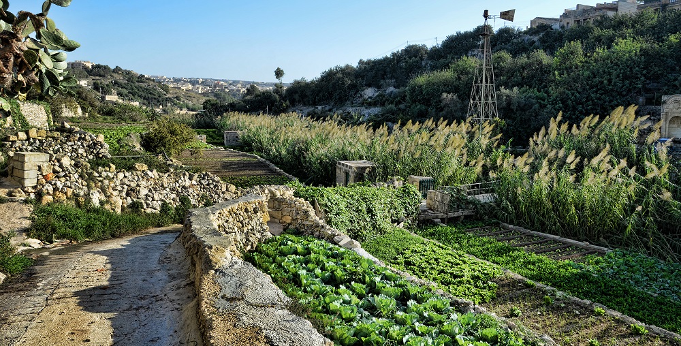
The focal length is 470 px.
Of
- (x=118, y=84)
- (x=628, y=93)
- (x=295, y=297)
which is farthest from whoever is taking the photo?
(x=118, y=84)

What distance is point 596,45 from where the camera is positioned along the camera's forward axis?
36969mm

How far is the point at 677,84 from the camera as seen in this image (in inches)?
1087

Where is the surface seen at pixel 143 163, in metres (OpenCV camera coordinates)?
(-6.05, -0.30, 14.27)

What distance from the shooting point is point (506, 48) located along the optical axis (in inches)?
1884

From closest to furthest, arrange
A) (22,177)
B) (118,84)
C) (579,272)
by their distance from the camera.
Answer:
(579,272) → (22,177) → (118,84)

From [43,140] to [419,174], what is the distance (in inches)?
437

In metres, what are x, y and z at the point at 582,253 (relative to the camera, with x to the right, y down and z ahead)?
(4.94, 1.63, 9.50)

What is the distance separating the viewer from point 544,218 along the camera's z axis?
36.3 ft

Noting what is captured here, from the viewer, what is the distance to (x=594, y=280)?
766 centimetres

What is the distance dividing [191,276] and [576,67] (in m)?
33.7

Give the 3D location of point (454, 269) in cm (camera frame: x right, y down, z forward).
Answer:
(191, 162, 781)

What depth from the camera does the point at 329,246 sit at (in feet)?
25.1

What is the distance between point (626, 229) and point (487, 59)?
27496 mm

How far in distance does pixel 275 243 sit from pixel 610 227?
7287 millimetres

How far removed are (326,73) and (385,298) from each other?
54.6m

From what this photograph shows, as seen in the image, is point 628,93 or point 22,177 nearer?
point 22,177

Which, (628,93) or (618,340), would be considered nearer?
(618,340)

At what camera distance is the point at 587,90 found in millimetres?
29672

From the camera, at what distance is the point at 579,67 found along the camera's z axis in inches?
1261

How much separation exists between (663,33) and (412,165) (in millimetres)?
32171

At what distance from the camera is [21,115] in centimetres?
2180
